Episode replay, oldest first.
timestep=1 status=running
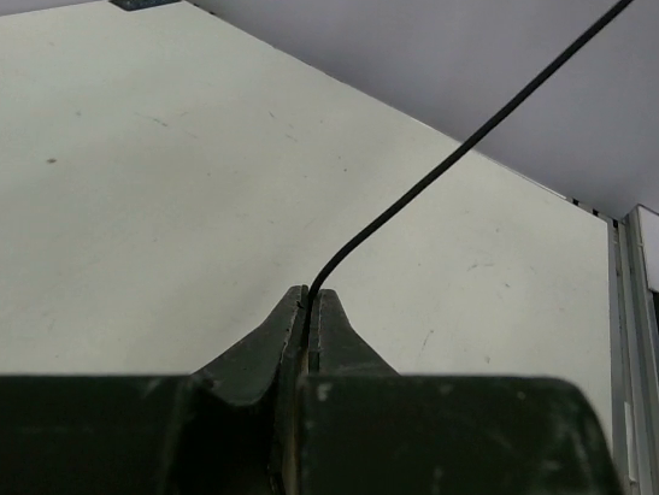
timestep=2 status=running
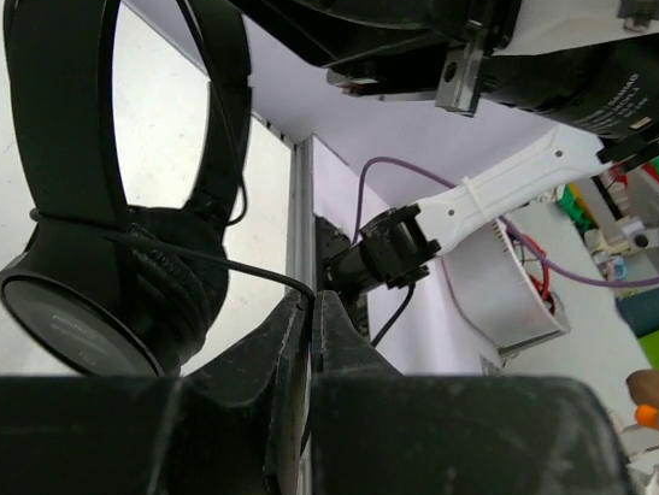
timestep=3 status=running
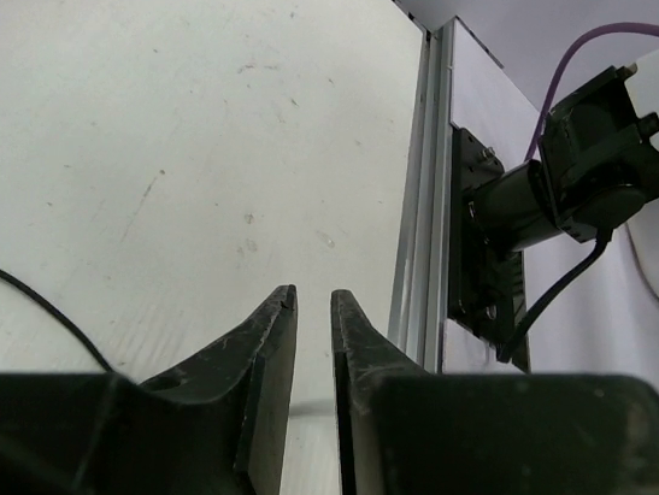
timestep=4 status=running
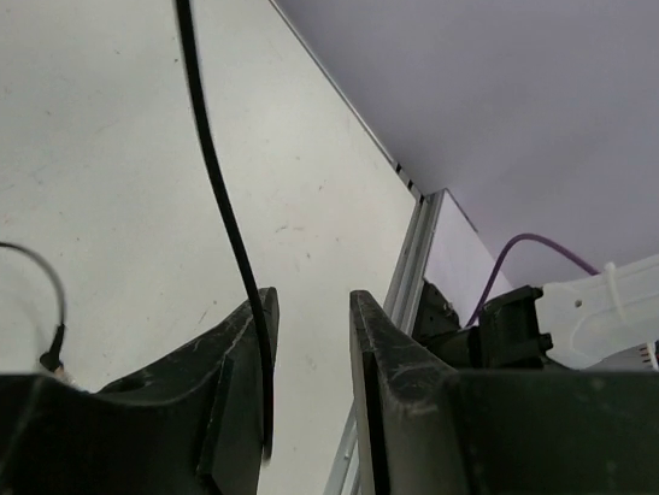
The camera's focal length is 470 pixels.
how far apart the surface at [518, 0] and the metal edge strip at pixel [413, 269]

32.1 cm.

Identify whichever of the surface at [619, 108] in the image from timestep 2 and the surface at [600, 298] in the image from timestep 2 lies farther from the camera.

The surface at [600, 298] in the image from timestep 2.

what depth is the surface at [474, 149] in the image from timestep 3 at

44.0 cm.

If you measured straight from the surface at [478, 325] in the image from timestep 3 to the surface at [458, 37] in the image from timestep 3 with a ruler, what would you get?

35.8 cm.

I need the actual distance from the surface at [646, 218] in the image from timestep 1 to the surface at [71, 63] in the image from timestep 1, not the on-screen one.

72.6 cm.

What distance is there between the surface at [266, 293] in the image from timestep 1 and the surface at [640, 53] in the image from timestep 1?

53.2 cm.

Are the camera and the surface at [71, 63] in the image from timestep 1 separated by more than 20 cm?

Yes.

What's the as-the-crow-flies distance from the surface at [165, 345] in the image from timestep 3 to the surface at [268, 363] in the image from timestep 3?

11.9 cm.

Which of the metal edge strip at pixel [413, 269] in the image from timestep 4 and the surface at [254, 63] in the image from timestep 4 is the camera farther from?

The metal edge strip at pixel [413, 269] in the image from timestep 4.

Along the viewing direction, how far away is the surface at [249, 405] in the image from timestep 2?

4.9 cm.

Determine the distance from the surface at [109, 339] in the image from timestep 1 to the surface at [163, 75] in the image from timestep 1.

34.5 cm.

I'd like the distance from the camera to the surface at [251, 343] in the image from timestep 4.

10.0 cm.

